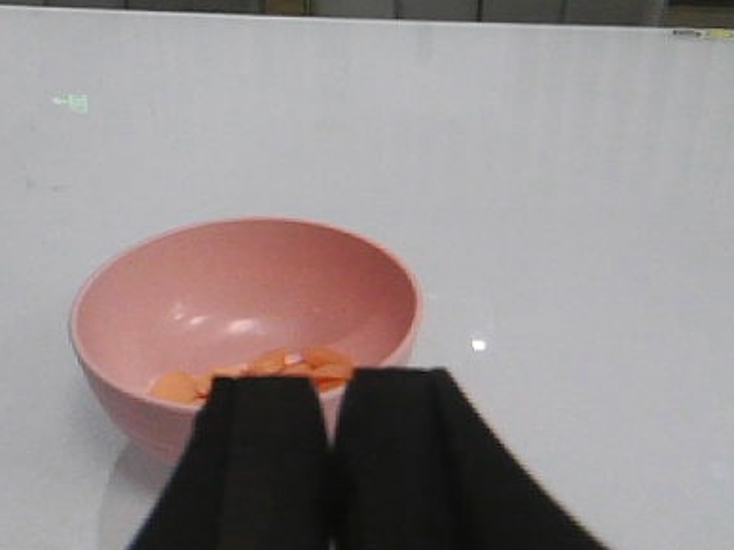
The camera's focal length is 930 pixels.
Seen from the camera, the bowl near 243,327 lies at a depth of 42.8 cm.
The camera depth at the spot at pixel 594,310 is 46.5 cm.
The distance between the camera and the spot at pixel 471,4 comes out to 128.1 cm.
Along the camera's viewing axis, the spot at pixel 181,338 is 41.7 cm out.
Measured in 3D, the distance from the bowl near 243,327 to the spot at pixel 133,146 is 24.8 cm.
The spot at pixel 399,109 is at a depth of 68.8 cm.
From the lens, the spot at pixel 363,162 is about 60.9 cm away.
